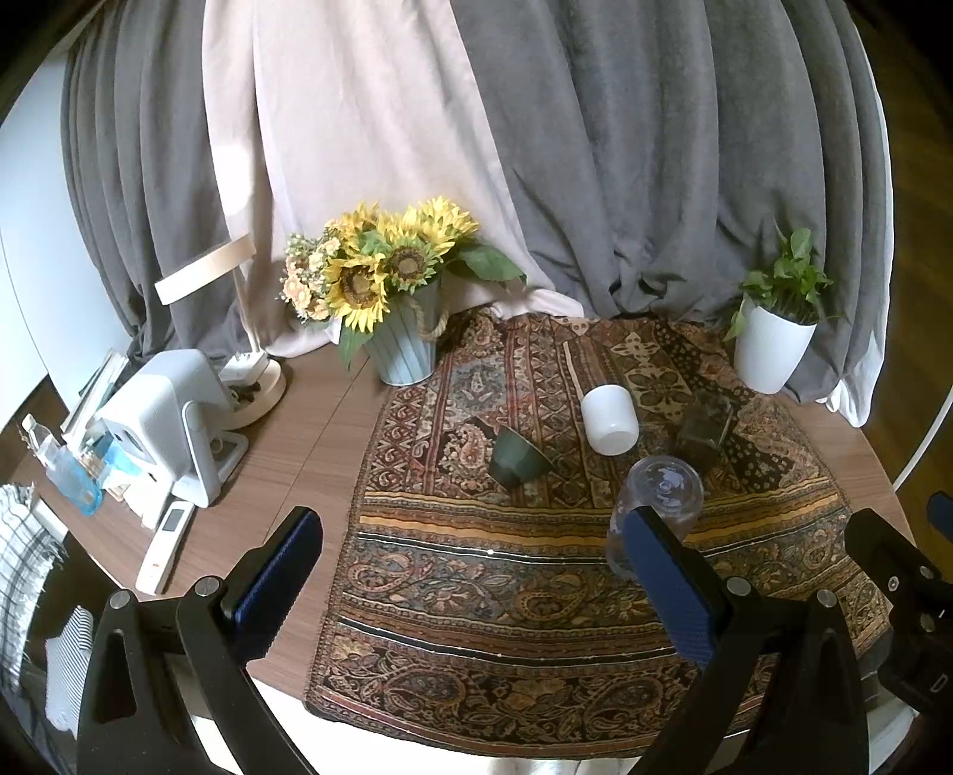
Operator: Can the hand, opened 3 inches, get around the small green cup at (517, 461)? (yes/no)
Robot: Yes.
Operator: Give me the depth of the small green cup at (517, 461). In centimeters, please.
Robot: 37.4 centimeters.
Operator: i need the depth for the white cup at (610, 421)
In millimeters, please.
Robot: 400 millimeters.
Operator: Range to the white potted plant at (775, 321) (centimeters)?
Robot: 38.7 centimeters.
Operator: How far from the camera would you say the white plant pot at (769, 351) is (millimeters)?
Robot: 425 millimeters.
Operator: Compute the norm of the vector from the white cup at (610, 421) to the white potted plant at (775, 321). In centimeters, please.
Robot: 31.6 centimeters.
